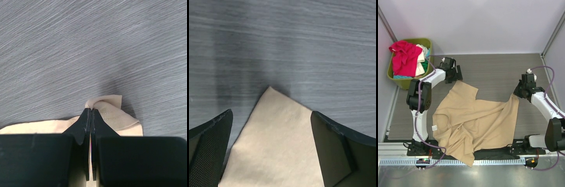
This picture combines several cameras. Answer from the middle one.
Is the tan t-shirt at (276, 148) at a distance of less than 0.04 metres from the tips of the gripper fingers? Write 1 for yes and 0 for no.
0
